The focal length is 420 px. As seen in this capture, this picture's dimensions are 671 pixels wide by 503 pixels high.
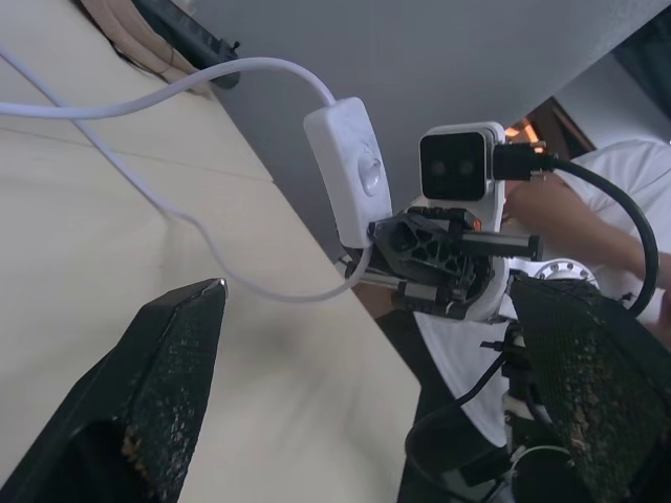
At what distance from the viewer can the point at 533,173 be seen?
8.97 inches

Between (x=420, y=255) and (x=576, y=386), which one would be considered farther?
(x=420, y=255)

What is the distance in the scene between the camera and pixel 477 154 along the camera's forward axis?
229mm

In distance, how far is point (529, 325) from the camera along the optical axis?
0.308 ft

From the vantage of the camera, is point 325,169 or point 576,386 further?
point 325,169

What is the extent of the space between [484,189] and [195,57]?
0.523 metres

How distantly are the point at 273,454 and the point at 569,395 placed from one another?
24.4 cm

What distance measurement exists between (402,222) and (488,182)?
0.283 feet

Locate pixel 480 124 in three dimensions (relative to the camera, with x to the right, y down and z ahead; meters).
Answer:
(0.084, -0.075, 0.237)

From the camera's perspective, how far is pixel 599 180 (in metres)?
0.234

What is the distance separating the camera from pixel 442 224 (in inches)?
8.85

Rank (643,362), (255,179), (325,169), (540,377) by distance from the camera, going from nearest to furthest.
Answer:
(643,362)
(540,377)
(325,169)
(255,179)

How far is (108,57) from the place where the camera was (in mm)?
440

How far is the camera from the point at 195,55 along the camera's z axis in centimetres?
58.9

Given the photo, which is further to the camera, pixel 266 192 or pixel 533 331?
pixel 266 192

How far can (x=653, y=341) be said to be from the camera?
6.5 centimetres

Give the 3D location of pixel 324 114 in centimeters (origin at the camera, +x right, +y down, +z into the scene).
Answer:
(-0.4, -5.0, 14.9)

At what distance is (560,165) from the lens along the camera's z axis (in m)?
0.229

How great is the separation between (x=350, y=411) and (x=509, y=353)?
0.529 feet

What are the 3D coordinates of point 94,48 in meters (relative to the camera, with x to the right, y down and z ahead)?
(-0.251, -0.214, 0.425)

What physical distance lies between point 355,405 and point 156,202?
10.53 inches

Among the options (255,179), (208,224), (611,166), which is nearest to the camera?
(208,224)

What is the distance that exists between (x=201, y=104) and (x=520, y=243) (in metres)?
0.529
